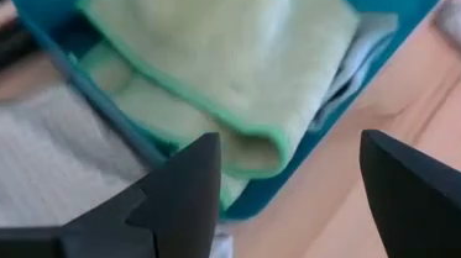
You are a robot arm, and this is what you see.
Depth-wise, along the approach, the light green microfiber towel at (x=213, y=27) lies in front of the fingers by 14.7 cm.
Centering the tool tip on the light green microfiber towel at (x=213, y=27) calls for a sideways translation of 3.5 cm left.
